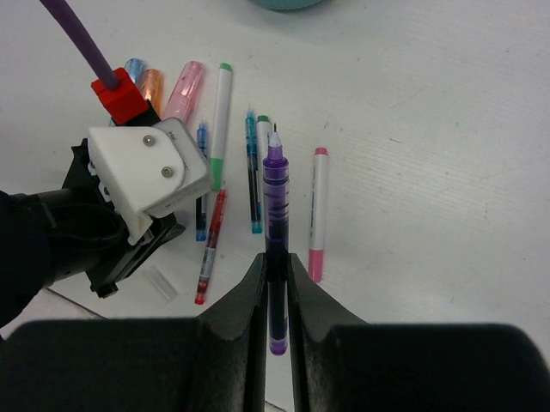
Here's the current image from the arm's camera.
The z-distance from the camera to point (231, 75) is 33.0 cm.
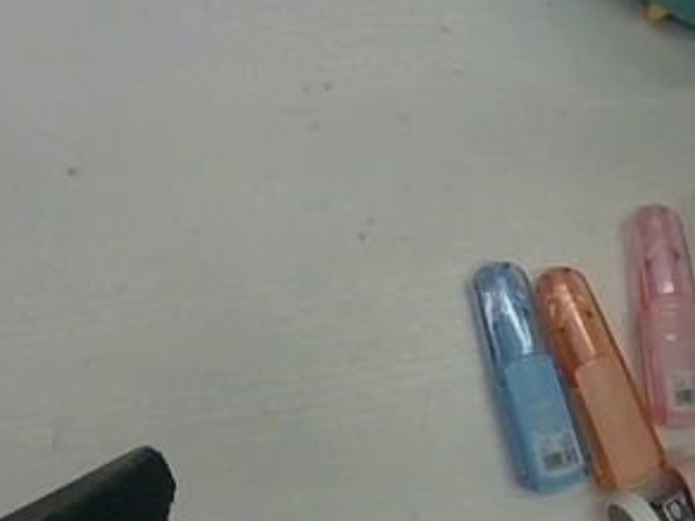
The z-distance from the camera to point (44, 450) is 31.9 cm.
